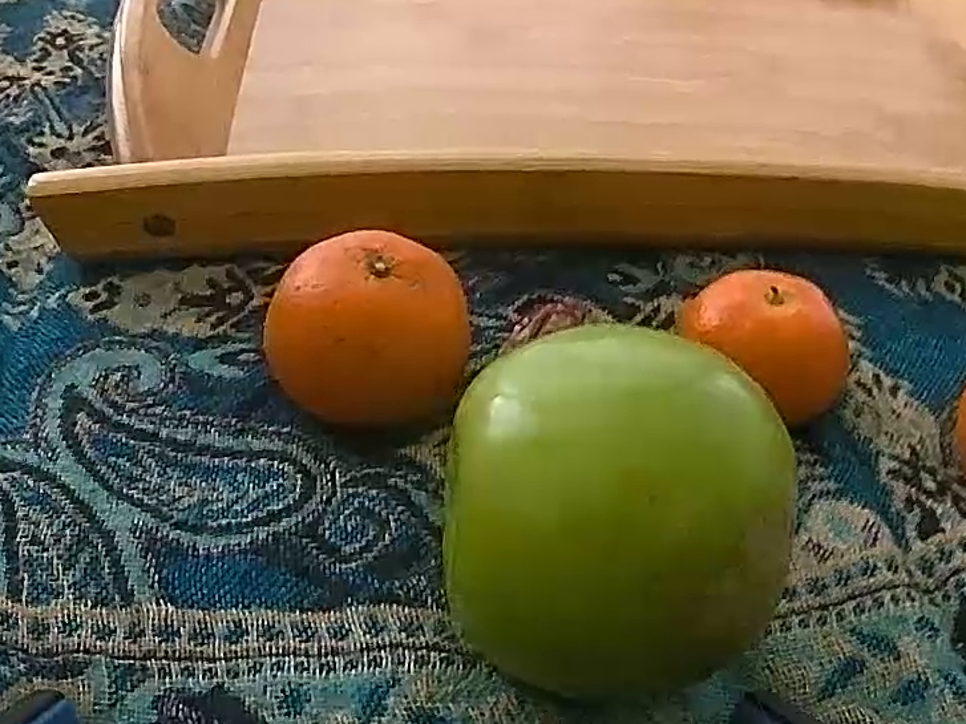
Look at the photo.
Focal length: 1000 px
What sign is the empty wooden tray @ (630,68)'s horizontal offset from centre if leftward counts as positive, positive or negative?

negative

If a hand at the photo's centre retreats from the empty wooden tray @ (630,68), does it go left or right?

left

